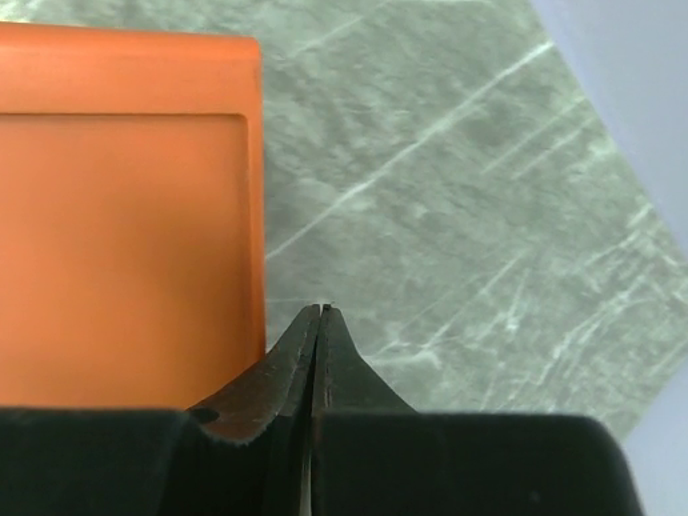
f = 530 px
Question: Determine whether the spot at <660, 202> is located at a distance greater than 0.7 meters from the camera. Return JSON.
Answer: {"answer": false}

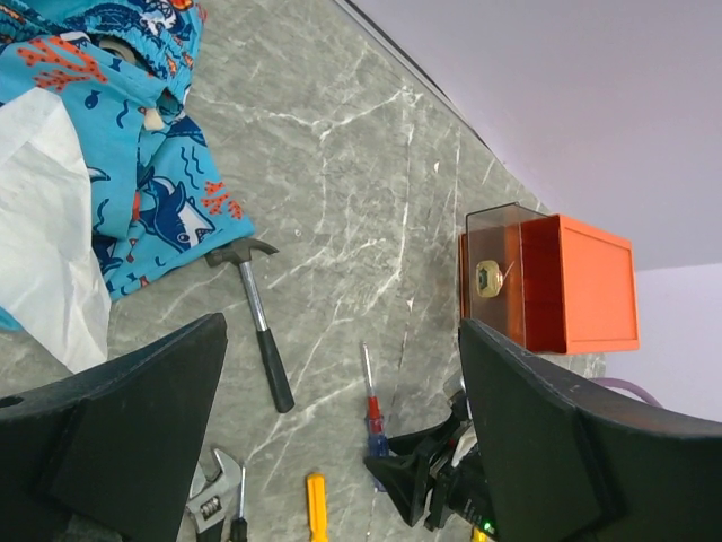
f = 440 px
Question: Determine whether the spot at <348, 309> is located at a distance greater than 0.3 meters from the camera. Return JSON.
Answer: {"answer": true}

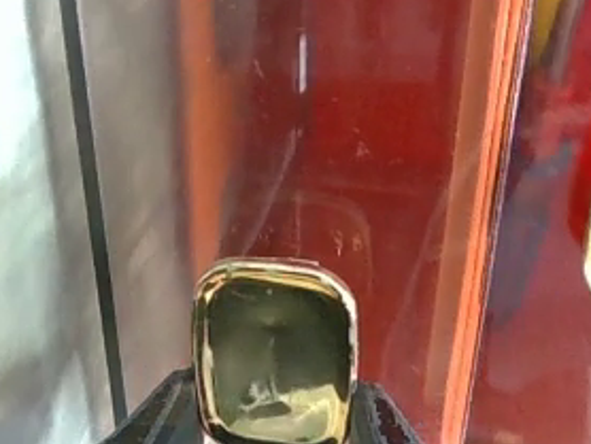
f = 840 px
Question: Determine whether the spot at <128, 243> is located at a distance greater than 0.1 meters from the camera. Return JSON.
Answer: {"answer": true}

